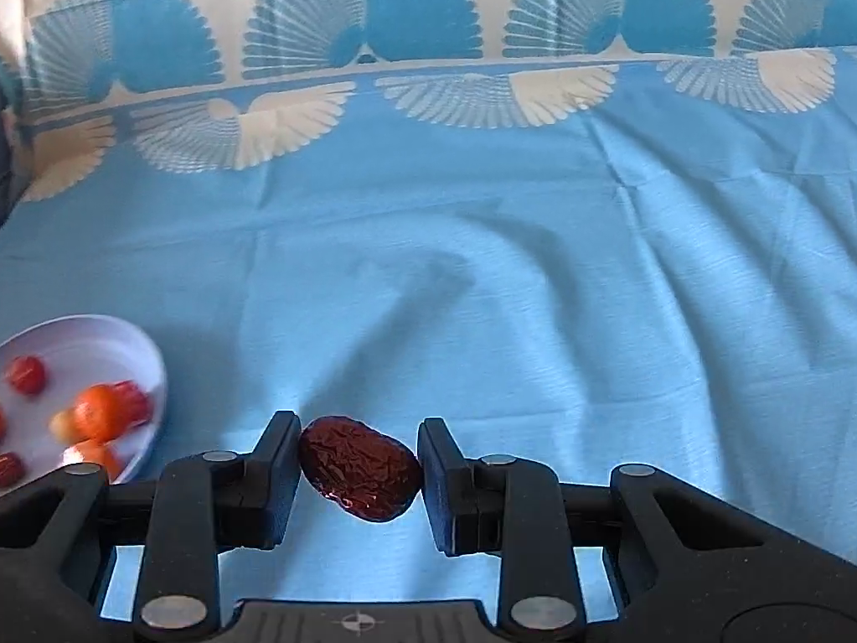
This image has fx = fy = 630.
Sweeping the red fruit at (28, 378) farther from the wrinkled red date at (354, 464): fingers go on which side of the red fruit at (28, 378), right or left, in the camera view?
right
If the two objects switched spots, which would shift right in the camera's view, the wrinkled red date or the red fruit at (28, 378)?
the red fruit
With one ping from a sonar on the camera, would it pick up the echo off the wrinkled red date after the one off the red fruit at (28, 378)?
no
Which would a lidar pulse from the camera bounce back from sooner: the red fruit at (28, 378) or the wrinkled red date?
the wrinkled red date
